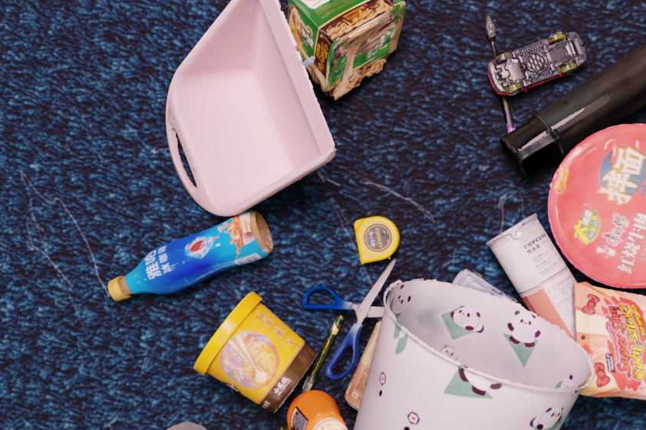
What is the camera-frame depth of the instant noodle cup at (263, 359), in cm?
88.3
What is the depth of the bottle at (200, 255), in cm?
92.0
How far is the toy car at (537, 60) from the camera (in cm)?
87.7
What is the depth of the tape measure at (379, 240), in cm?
90.6
